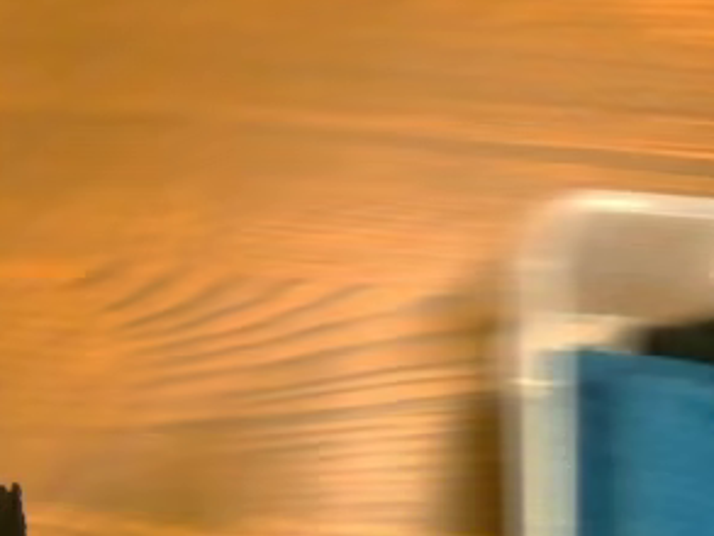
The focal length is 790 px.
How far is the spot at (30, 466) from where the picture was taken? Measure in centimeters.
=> around 39.0 cm
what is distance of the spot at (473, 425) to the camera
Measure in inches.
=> around 15.9 in
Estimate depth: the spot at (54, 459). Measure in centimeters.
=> around 39.1 cm
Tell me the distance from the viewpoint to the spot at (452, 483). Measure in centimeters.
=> around 39.5 cm
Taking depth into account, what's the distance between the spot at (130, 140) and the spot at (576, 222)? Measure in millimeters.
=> around 257 mm
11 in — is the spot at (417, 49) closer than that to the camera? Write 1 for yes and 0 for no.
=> 0
